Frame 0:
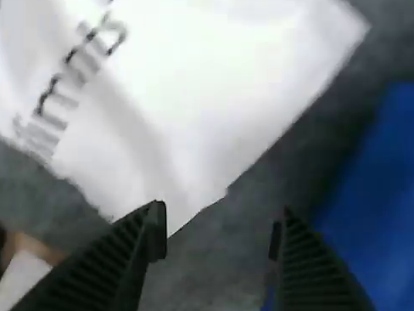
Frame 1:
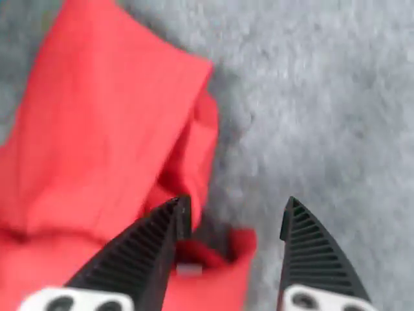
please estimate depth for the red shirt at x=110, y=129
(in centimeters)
It's 14.6 cm away.
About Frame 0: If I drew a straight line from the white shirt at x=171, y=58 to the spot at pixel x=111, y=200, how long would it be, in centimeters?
7.8 cm or so.
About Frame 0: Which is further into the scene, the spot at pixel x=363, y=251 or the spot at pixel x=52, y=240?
The spot at pixel x=52, y=240 sits farther back.
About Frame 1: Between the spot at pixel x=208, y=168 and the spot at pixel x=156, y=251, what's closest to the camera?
The spot at pixel x=156, y=251 is closer to the camera.
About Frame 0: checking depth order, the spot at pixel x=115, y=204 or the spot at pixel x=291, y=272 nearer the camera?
The spot at pixel x=291, y=272 is closer to the camera.
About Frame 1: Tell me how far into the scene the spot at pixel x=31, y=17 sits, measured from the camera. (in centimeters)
The depth is 15.8 cm.
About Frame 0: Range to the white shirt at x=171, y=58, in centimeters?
I'd estimate 17.6 cm.
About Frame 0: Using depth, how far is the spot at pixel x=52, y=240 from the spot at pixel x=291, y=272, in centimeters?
Looks like 14.4 cm.
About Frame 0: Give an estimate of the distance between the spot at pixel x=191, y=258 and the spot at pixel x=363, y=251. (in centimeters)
About 9.5 cm apart.
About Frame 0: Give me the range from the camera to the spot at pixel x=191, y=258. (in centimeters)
21.6 cm.
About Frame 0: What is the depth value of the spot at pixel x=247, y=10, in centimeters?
It's roughly 17.3 cm from the lens.
